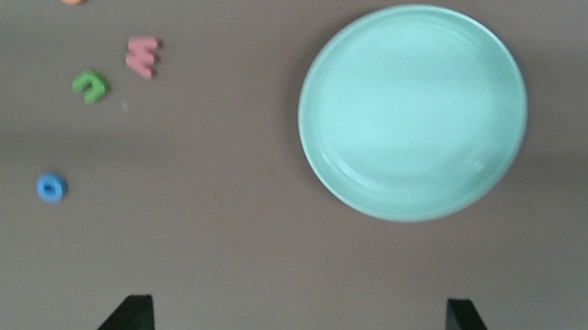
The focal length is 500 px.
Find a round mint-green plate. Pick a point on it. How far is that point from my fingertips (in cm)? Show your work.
Where the fingertips would meet: pixel (304, 310), depth: about 16.4 cm
Round mint-green plate: pixel (415, 102), depth: about 44.9 cm
Ahead = object depth - fingertip depth = 44.9 - 16.4 = 28.5 cm
Right of the fingertips: about 8.1 cm
Down from the fingertips: about -8.4 cm
Total distance = sqrt(ahead^2 + right^2 + down^2) = sqrt(28.5^2 + 8.1^2 + (-8.4)^2) = 30.8 cm
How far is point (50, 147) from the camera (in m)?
0.471
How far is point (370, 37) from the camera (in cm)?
42.3
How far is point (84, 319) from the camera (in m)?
0.543
